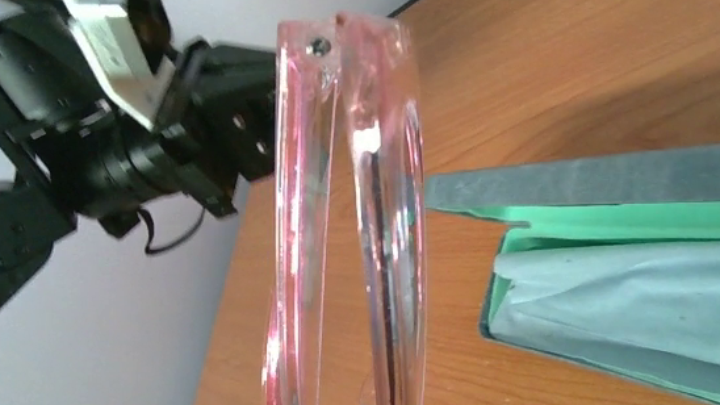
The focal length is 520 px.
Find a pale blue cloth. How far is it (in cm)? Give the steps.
Position in the image: (695, 316)
Endpoints: (625, 373), (653, 243)
Span in the image = sqrt((653 - 625)^2 + (373 - 243)^2) = 133 px
Physical span: about 5.6 cm
Depth = focal length * physical span / span in the image = 520 * 5.6 / 133 = 21.9 cm
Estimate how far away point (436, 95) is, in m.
0.420
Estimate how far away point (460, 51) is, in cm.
40.8
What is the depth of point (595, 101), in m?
0.286
